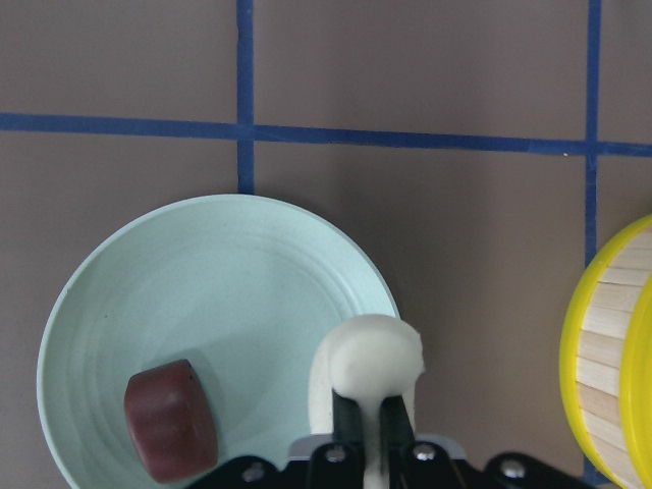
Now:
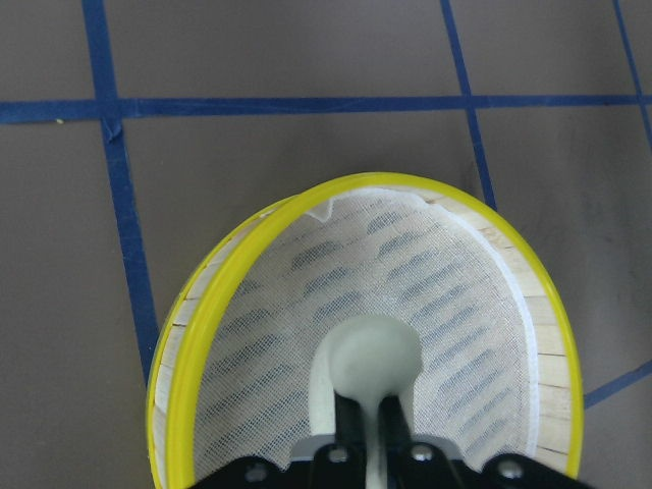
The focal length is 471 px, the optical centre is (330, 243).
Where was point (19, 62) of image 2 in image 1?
[550, 113]
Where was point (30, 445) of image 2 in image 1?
[523, 354]
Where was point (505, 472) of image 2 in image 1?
on the gripper
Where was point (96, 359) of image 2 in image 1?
[562, 311]
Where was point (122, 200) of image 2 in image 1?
[590, 211]
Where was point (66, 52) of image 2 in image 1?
[574, 107]
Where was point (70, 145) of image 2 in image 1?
[568, 170]
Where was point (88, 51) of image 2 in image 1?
[586, 106]
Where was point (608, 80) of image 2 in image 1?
out of view
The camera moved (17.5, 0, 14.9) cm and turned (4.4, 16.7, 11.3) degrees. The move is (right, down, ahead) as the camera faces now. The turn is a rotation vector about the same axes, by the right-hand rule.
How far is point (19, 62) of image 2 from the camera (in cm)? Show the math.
In image 1: (550, 113)
Lens distortion: small
Without the rotation = (550, 113) rotated by (-4.4, -16.7, -11.3) degrees = (375, 136)
Disparity in x = 375 - 19 = 356 px
Pixels from centre = 375 - 330 = 45 px
Depth = (focal length * move right - pixels from centre * move ahead) / disparity = (471 * 17.5 - 45 * 14.9) / 356 = (8242.5 - 670.5) / 356 = 7572 / 356 = 21.3 cm
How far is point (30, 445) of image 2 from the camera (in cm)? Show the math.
In image 1: (523, 354)
Lens distortion: small
Without the rotation = (523, 354) rotated by (-4.4, -16.7, -11.3) degrees = (399, 358)
Disparity in x = 399 - 30 = 369 px
Pixels from centre = 399 - 330 = 69 px
Depth = (focal length * move right - pixels from centre * move ahead) / disparity = (471 * 17.5 - 69 * 14.9) / 369 = (8242.5 - 1028.1) / 369 = 7214.4 / 369 = 19.6 cm
